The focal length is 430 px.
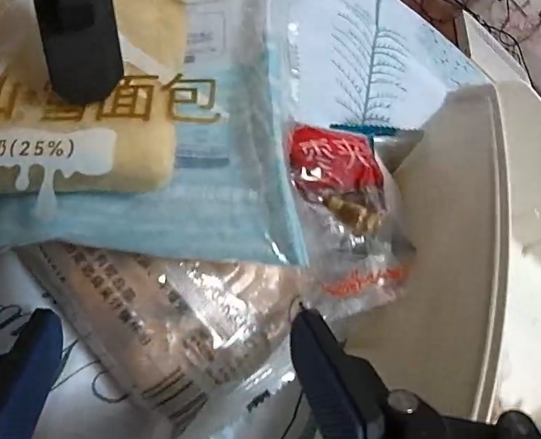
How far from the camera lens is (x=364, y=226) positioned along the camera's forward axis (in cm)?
14.6

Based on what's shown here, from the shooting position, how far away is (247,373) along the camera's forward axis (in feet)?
0.442

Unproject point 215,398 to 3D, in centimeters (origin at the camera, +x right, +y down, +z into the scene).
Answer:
(-1.6, 5.9, 13.0)

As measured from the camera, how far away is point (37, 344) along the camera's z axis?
0.086m

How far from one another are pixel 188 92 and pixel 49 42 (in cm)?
4.2

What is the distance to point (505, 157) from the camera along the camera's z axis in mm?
139

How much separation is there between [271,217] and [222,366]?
0.168 ft

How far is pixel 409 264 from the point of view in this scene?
16.9 centimetres

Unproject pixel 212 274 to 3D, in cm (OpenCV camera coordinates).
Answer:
(-1.7, 1.6, 12.3)

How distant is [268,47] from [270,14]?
0.016 m

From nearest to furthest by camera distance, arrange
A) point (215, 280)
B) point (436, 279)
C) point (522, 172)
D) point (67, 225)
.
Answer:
point (67, 225), point (215, 280), point (436, 279), point (522, 172)

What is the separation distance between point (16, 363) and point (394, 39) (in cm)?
31.2

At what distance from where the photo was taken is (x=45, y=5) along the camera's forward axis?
7.9 cm

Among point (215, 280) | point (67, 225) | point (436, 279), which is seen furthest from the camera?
point (436, 279)

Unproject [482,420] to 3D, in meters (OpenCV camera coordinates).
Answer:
(0.063, 0.056, 0.101)

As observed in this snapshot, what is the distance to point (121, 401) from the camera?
140 mm

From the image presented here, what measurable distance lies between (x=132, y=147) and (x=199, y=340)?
2.35 inches

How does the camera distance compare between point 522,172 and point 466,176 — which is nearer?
point 466,176

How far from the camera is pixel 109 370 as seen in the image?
5.11 inches

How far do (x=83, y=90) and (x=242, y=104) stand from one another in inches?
1.77

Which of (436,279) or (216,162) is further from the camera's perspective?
(436,279)

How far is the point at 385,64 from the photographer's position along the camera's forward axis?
0.906 ft
